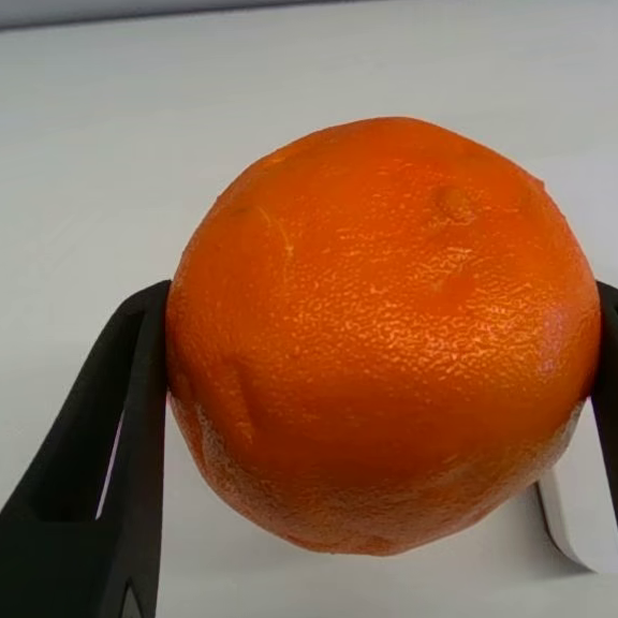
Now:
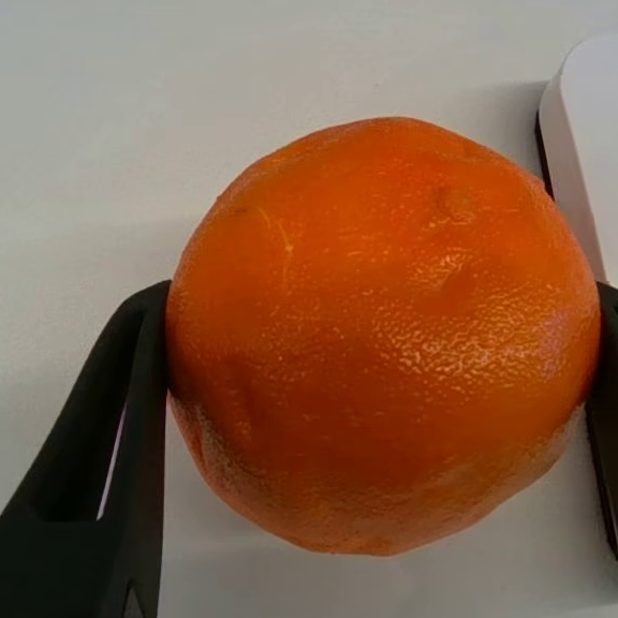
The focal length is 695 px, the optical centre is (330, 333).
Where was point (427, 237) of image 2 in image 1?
moved
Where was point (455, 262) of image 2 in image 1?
moved
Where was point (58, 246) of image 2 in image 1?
hidden
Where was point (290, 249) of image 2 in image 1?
moved
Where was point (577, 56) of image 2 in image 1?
hidden
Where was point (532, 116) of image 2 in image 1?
hidden
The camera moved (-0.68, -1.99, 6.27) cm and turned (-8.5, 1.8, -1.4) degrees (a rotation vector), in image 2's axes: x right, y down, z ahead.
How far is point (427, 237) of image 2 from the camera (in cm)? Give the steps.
Match in image 1: it moved, so can't triangulate
Estimated depth ≈ 9.2 cm
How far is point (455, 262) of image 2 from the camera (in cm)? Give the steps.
Match in image 1: it moved, so can't triangulate
Estimated depth ≈ 9.1 cm
